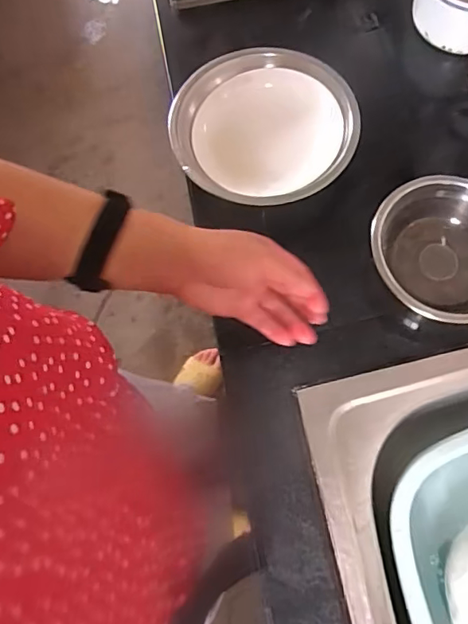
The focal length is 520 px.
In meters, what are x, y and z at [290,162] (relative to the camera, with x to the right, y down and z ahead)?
(0.069, -0.182, 0.591)

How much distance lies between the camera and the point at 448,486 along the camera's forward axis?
577 mm

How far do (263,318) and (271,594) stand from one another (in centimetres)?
23.1

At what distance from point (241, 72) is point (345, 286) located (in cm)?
28.6

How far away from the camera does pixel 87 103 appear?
152.9cm

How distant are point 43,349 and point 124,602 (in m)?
0.124

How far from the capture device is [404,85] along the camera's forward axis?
27.14 inches

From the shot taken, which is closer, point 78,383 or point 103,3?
point 78,383

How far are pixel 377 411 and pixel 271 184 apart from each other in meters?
0.272

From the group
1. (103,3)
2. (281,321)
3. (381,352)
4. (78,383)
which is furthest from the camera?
(103,3)

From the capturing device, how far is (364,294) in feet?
1.818

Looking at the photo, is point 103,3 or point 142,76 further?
point 103,3

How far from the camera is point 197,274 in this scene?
42.9 centimetres

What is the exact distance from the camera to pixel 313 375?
21.07 inches

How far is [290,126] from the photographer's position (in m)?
0.592

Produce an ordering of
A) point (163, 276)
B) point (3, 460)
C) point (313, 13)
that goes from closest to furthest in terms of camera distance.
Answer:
1. point (3, 460)
2. point (163, 276)
3. point (313, 13)

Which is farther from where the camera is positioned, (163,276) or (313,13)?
(313,13)

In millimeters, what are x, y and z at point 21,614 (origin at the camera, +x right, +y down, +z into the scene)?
(-71, 100, 214)

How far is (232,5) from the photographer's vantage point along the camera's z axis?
0.677m

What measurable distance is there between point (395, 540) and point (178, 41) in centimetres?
66.2

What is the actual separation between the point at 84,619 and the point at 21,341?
0.383 ft

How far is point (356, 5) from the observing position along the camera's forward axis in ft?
2.171

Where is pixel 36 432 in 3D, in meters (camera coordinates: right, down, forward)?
(-0.082, 0.047, 0.248)
